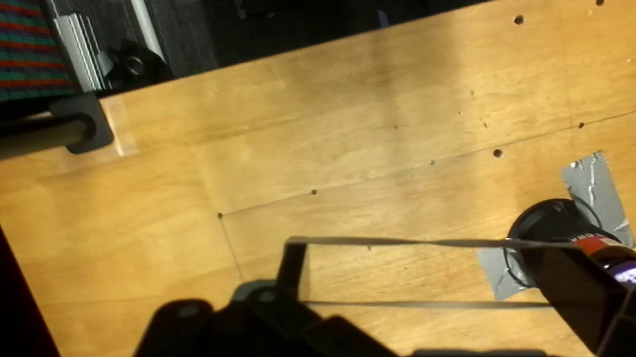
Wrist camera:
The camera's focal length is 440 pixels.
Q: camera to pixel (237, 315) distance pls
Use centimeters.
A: 11.4 centimeters
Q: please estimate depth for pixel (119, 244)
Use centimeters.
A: 48.5 centimeters
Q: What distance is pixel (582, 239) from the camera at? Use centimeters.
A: 39.5 centimeters
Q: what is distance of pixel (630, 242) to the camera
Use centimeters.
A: 47.2 centimeters
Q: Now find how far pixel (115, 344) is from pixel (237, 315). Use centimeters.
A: 47.3 centimeters
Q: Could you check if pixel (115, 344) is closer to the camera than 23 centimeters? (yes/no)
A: no
